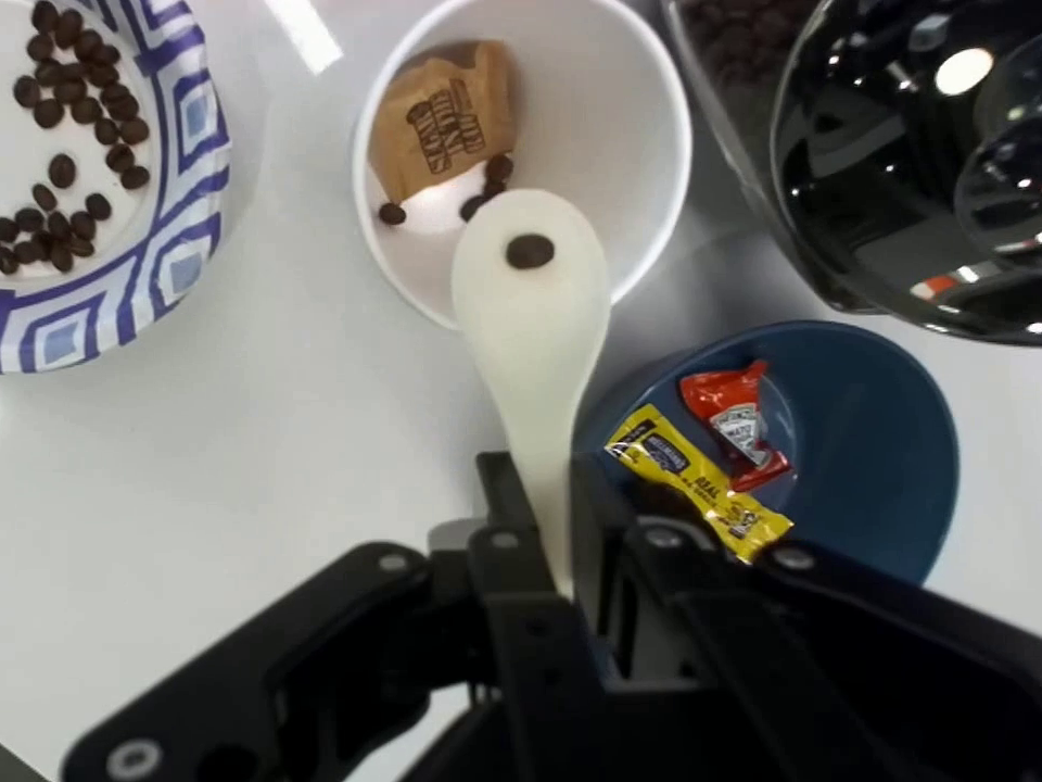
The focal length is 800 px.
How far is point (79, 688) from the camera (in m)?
0.359
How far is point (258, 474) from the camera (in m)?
0.342
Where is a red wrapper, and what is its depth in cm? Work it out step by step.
Location: (718, 392)
Endpoints: (722, 371), (749, 490)
Size in pixels = sqrt((749 - 722)^2 + (490 - 371)^2) = 122 px
Real size: about 5.7 cm
Distance from the camera = focal length * real size / size in pixels = 800 * 5.7 / 122 = 37.4 cm
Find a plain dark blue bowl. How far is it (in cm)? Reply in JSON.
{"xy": [858, 419], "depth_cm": 34.4}
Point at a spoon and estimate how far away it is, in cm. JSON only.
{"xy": [530, 275], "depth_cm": 17.0}
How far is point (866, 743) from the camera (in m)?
0.076
